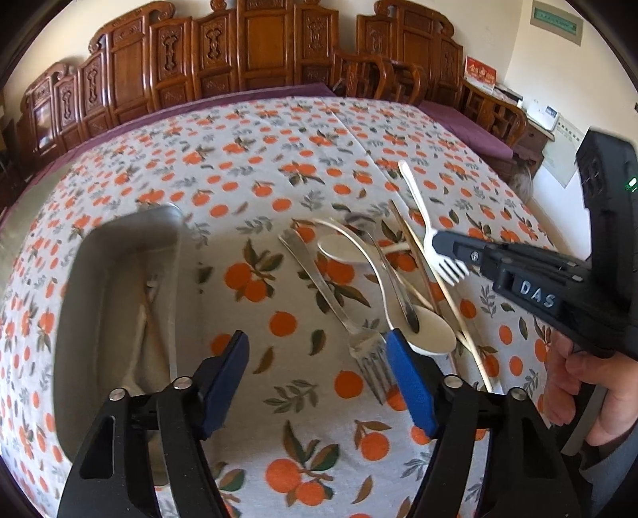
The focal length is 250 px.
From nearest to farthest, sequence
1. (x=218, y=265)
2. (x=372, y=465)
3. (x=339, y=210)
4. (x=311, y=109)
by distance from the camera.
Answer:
(x=372, y=465), (x=218, y=265), (x=339, y=210), (x=311, y=109)

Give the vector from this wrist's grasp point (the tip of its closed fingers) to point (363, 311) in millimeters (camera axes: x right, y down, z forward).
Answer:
(37, -2, 65)

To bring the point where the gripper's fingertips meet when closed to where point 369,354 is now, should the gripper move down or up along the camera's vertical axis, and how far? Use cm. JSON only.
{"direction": "down", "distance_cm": 2.8}

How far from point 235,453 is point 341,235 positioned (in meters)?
0.203

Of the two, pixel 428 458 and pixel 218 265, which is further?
pixel 218 265

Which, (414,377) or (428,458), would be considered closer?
(414,377)

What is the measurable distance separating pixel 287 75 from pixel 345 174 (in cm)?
101.5

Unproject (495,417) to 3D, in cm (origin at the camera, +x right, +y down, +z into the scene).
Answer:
(5.9, 4.9, 5.4)

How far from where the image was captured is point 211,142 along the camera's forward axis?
1.138 feet

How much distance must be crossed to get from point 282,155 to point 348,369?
0.957 feet

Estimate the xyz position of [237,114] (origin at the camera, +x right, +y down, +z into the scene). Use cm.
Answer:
(-17.3, -33.4, 42.6)

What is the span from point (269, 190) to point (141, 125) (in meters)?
0.979

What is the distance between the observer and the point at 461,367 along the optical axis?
0.557 ft

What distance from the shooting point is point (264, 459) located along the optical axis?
12.5 centimetres

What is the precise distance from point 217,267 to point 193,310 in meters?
0.055

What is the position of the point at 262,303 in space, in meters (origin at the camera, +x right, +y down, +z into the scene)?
(-0.045, 0.026, 0.193)

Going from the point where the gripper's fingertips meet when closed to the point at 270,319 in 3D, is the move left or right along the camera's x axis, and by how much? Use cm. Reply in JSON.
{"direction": "left", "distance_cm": 3.7}

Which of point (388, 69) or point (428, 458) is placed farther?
point (388, 69)

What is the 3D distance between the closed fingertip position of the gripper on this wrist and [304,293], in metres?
0.073

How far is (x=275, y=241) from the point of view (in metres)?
0.230

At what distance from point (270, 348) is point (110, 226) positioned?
190mm

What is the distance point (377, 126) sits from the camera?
424 mm

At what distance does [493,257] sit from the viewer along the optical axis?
11.1 centimetres

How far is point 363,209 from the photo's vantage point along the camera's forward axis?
265 mm

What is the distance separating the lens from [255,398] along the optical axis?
5.91 inches

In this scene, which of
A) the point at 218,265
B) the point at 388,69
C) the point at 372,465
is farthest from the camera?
the point at 388,69

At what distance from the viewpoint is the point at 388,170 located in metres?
0.321
